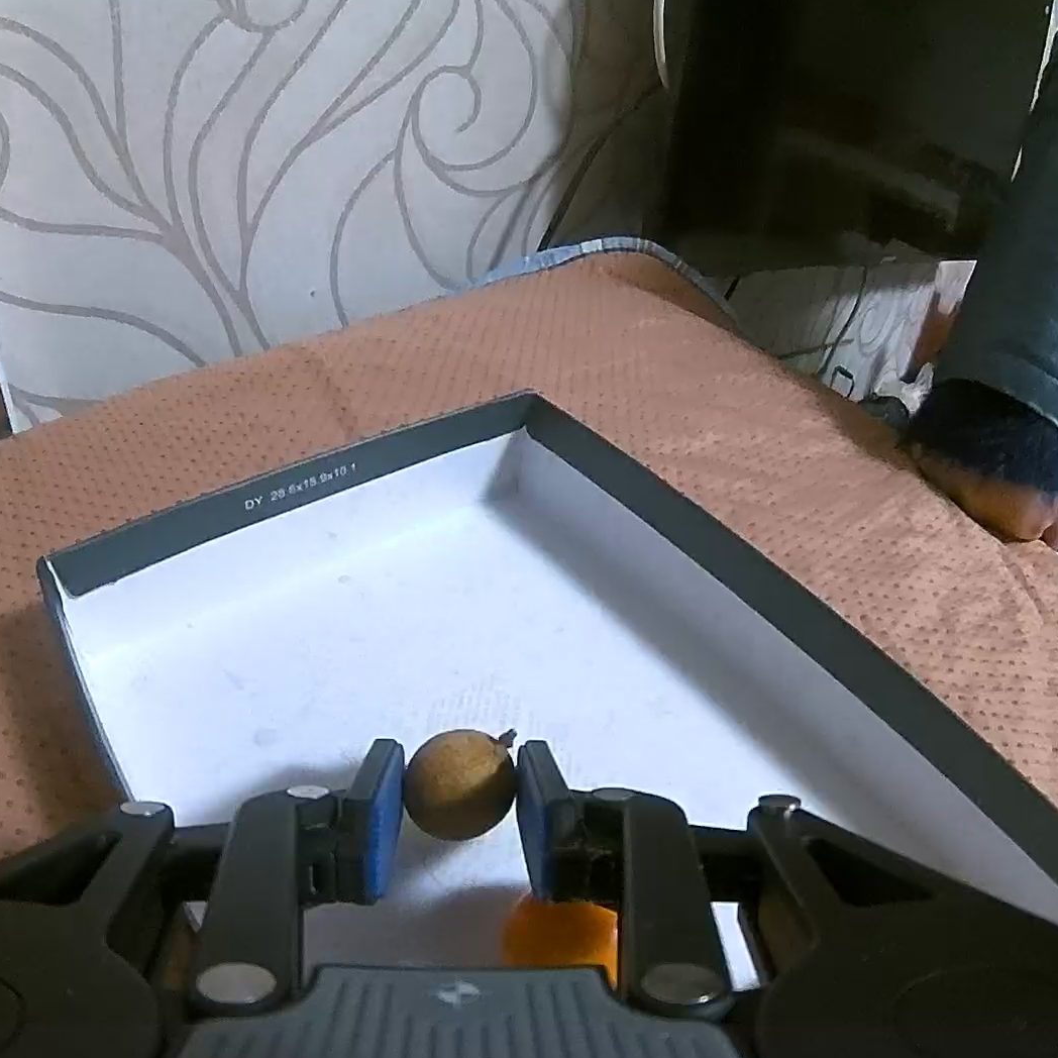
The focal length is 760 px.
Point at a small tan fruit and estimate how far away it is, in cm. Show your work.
Location: (459, 785)
Edges: (459, 730), (459, 840)
Size in the image = 840 - 730 = 110 px
True size ~ 2.3 cm
Distance from the camera = focal length * true size / size in the image = 760 * 2.3 / 110 = 15.9 cm
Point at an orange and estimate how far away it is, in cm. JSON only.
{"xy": [538, 931], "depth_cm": 13.4}
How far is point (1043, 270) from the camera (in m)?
0.274
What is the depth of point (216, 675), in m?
0.207
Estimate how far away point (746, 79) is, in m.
0.433
